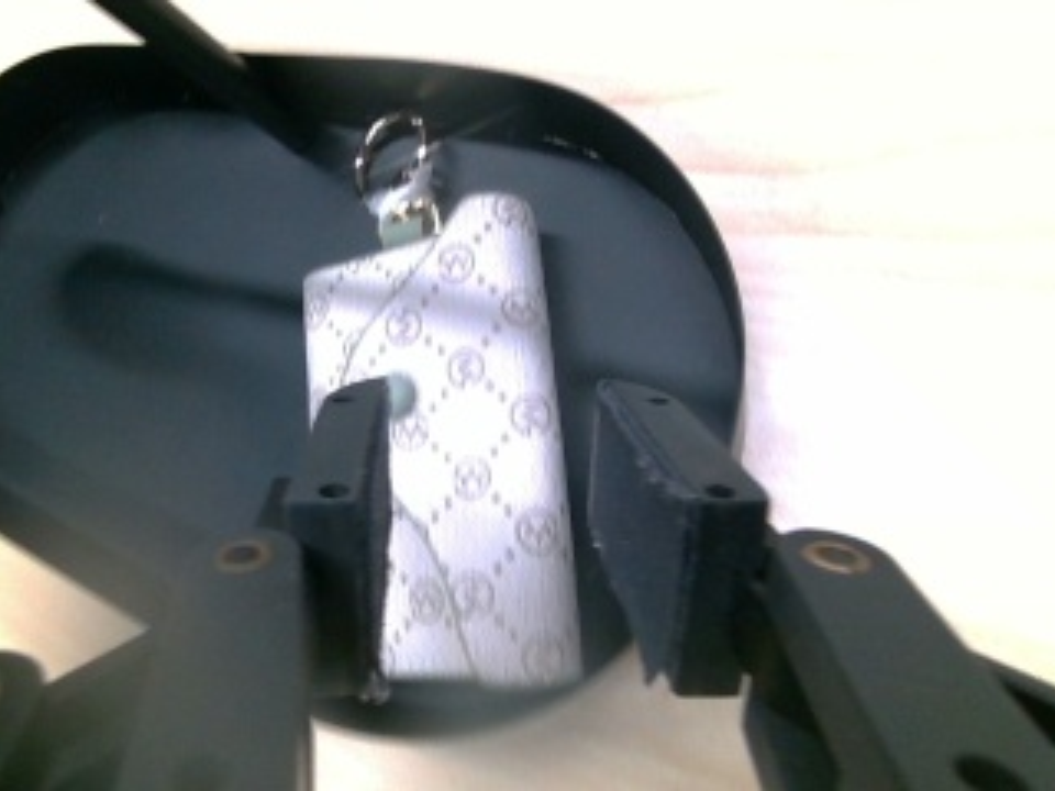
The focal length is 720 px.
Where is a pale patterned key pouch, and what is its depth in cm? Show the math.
Position in the image: (469, 410)
Edges: (416, 242), (464, 681)
Apparent size = sqrt((464 - 416)**2 + (681 - 242)**2) = 442 px
Physical size ~ 10.4 cm
Depth = focal length * physical size / apparent size = 720 * 10.4 / 442 = 16.9 cm
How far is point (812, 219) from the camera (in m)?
0.157
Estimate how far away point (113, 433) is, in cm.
23.5
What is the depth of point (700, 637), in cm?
7.4
